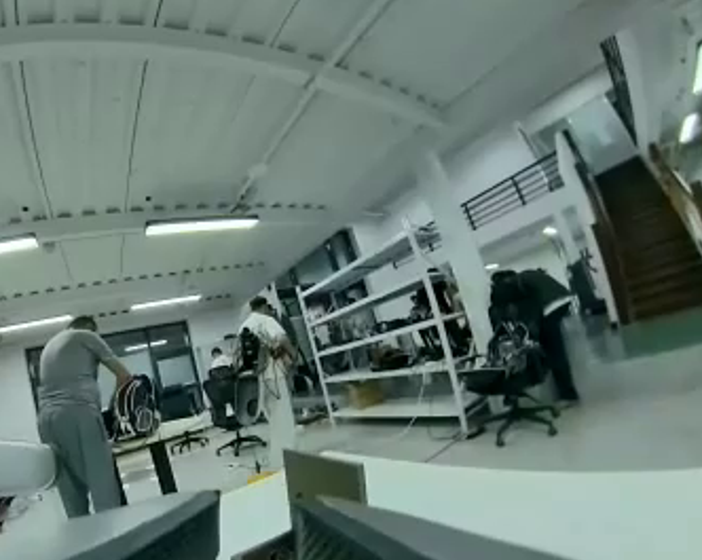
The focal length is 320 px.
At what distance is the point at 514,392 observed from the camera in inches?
88.39

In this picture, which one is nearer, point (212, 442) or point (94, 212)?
point (94, 212)

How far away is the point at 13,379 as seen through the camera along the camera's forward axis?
10.776 ft

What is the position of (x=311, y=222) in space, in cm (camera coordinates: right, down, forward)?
(-48.8, -75.0, 422.4)

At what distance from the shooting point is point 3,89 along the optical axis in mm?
1066

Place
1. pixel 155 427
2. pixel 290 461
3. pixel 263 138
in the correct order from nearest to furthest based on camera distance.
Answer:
pixel 290 461
pixel 155 427
pixel 263 138

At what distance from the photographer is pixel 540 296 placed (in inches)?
98.20

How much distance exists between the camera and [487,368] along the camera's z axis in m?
2.213

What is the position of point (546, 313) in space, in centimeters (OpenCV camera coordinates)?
(156.2, 21.4, 251.9)

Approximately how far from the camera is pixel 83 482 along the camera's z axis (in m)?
1.130

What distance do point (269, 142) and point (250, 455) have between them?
332.2 cm

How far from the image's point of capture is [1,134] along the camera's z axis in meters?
1.263

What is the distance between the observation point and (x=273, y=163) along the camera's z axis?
3.105 metres

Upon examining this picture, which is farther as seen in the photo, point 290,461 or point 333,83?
point 333,83

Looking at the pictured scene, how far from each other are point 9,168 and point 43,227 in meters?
0.798

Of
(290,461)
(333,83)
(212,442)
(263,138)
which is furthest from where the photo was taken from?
(212,442)

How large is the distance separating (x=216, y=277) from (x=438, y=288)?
3.422m

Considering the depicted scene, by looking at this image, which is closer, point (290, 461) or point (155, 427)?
point (290, 461)

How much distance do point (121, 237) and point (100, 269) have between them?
0.875 m

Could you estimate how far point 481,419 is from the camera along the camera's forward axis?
8.976ft

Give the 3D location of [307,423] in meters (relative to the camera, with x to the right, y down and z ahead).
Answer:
(-0.547, 2.048, 4.265)

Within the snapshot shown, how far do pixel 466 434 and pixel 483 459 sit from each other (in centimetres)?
55.7

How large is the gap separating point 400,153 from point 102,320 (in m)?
4.950
